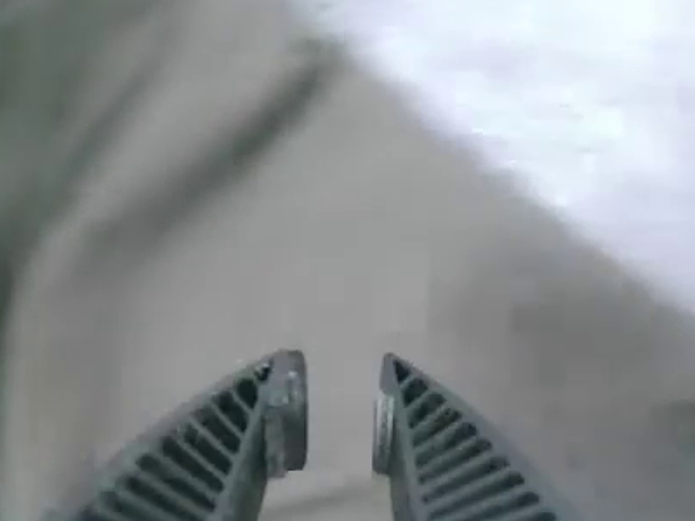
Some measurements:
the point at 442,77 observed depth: 23.7 centimeters
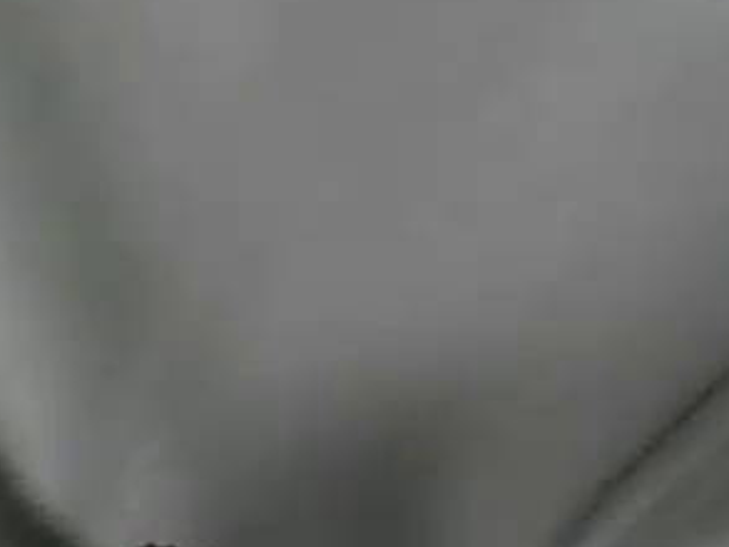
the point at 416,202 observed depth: 14.3 centimeters
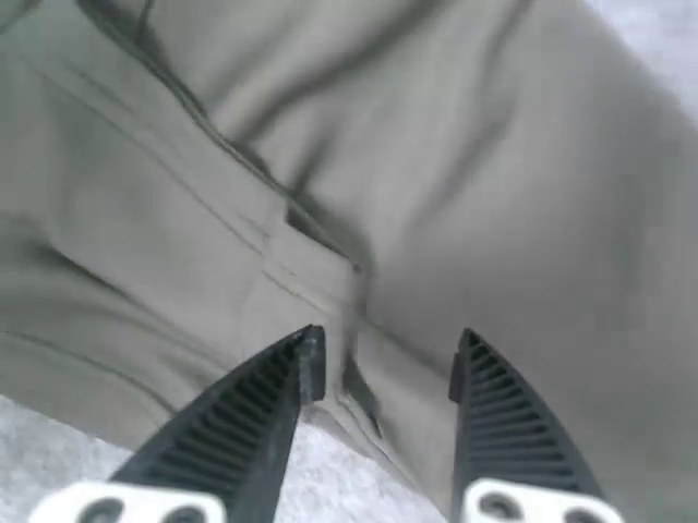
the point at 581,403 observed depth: 17.3 centimeters
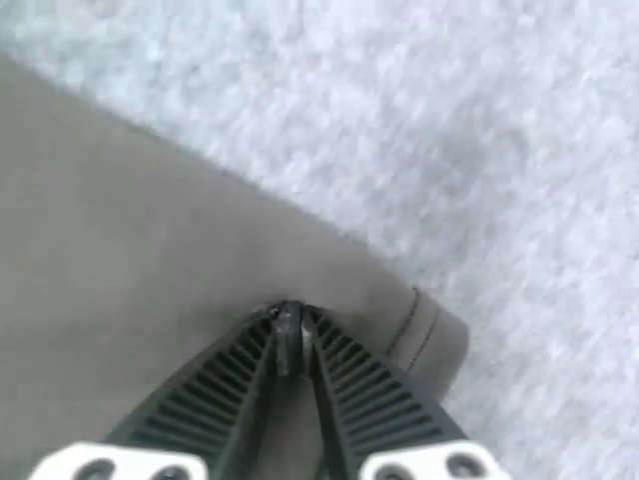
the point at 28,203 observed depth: 9.8 centimeters
